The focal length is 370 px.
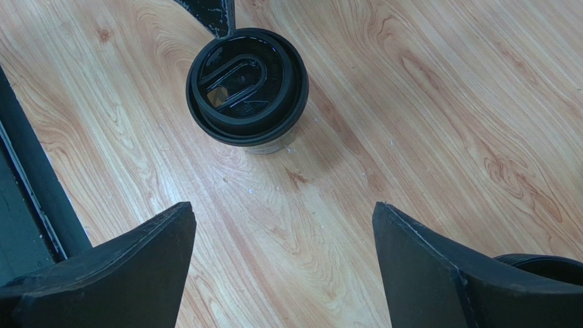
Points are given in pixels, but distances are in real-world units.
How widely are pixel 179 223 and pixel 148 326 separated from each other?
38mm

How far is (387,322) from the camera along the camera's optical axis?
32.5 centimetres

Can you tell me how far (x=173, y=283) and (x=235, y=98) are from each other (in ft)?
0.518

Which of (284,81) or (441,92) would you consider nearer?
(284,81)

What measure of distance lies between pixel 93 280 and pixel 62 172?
1.173 ft

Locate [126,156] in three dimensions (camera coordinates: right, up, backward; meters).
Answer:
(-0.168, 0.008, -0.373)

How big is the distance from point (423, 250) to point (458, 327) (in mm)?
23

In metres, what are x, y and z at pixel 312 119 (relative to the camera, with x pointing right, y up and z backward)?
(0.020, 0.043, -0.366)

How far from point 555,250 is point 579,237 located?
24 millimetres

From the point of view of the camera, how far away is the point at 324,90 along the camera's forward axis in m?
0.371

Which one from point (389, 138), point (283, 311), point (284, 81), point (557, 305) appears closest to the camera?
point (557, 305)

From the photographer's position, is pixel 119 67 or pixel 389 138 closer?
pixel 389 138

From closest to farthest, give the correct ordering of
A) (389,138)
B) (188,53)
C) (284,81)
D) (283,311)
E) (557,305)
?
(557,305), (284,81), (283,311), (389,138), (188,53)

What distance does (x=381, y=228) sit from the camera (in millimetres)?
137

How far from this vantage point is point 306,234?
0.345m

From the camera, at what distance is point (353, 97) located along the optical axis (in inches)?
14.47

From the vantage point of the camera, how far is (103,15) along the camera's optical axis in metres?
0.408

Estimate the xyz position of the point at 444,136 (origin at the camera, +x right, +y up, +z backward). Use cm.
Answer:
(14.4, 2.6, -35.3)

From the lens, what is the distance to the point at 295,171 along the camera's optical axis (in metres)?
0.357

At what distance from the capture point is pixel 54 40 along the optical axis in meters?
0.406

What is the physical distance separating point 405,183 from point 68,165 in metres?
0.337

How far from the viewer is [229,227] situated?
1.153 feet
